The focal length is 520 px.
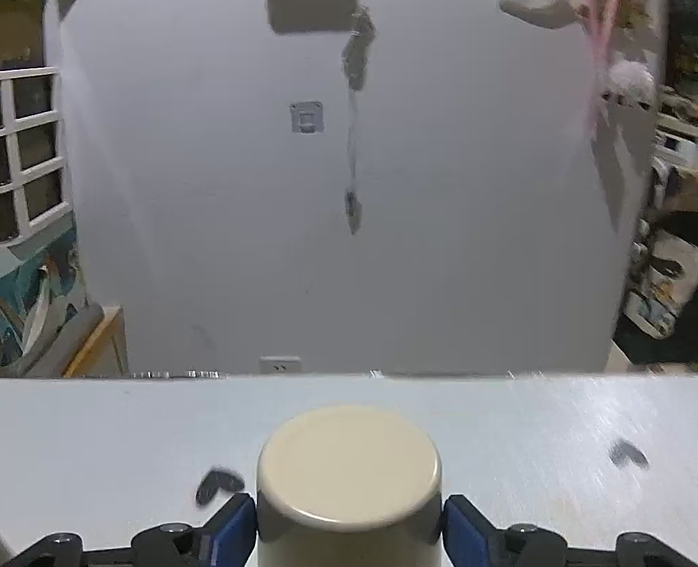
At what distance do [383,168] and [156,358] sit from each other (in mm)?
599

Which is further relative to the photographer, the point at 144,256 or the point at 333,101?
the point at 144,256

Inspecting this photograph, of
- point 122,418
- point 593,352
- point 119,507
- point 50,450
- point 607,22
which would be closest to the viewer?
point 119,507

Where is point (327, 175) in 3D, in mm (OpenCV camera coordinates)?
(-37, -194, 909)

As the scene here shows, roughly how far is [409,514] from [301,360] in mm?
943

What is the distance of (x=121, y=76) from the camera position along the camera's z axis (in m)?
0.819

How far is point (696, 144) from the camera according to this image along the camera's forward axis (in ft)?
6.611

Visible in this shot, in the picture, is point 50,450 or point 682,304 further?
point 682,304

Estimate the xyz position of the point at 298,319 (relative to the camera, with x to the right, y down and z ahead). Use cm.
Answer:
(-9.8, 7.0, 101.4)

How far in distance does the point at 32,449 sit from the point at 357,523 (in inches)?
11.27

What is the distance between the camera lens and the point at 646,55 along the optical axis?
783mm

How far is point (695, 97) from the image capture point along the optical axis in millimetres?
2445

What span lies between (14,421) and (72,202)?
0.703 metres

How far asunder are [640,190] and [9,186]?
1.118 m

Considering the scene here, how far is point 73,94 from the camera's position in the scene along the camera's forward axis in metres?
0.824

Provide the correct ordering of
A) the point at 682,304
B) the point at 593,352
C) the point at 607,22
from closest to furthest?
1. the point at 607,22
2. the point at 682,304
3. the point at 593,352

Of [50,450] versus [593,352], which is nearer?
[50,450]

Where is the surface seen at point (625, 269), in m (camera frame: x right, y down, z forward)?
(0.572, -0.051, 0.976)

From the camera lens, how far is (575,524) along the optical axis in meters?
0.239

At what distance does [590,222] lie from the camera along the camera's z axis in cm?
93.4

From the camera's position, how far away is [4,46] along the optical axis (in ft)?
2.105

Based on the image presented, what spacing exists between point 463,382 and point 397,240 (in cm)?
61.3

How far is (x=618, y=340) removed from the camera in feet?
3.423
